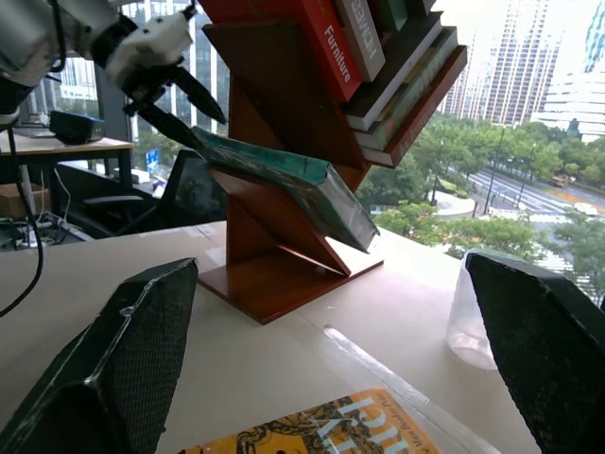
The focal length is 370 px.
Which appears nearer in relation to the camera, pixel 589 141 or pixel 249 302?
pixel 249 302

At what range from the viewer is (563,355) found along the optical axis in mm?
65

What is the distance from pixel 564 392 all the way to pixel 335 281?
0.444m

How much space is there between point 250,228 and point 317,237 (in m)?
0.122

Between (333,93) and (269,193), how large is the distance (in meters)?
0.116

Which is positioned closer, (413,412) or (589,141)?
(413,412)

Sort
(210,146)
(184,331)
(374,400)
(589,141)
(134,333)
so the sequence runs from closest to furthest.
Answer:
(134,333) → (184,331) → (374,400) → (210,146) → (589,141)

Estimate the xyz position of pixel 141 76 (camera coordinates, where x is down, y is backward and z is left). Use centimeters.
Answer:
(-14.6, -35.8, 15.1)

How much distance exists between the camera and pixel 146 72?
357 millimetres

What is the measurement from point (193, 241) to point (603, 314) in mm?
596

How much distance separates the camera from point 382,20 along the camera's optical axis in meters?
0.370

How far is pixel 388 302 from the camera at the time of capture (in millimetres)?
478

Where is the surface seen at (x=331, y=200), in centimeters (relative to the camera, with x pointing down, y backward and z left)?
(-2.3, -33.3, -3.0)

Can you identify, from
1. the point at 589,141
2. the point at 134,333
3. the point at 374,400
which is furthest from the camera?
the point at 589,141

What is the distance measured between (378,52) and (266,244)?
0.318 meters

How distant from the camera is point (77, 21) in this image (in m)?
0.332

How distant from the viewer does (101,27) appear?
339 millimetres

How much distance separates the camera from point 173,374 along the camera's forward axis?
83 mm

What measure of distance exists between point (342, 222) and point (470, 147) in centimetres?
85.4

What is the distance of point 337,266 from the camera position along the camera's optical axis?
512 mm

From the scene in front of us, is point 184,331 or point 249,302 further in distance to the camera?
point 249,302

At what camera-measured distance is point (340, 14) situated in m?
0.313

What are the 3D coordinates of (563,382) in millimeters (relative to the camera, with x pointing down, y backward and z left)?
(28, -65, -47)
